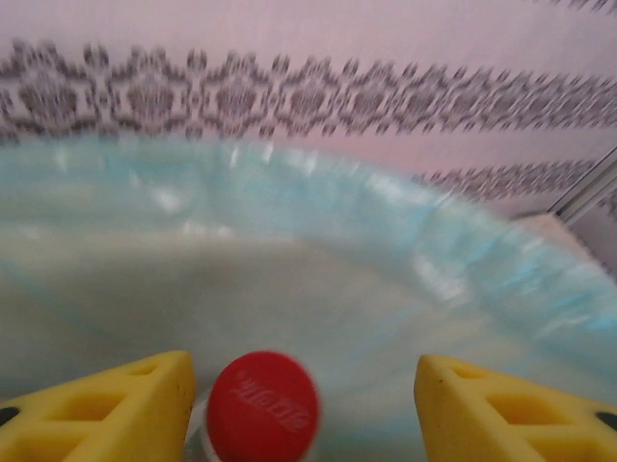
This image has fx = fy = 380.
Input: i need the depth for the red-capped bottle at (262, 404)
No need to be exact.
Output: It's 3 inches away.
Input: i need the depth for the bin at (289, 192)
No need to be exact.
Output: It's 4 inches away.
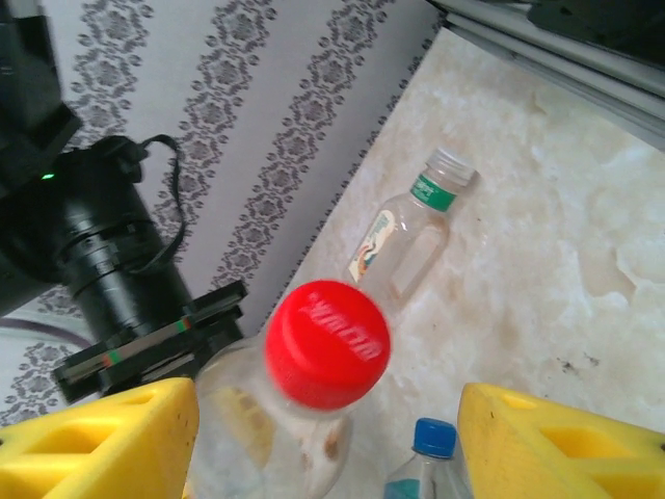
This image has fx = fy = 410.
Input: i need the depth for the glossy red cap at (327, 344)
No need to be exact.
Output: It's 4 inches away.
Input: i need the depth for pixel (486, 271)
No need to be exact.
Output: It's 13 inches away.
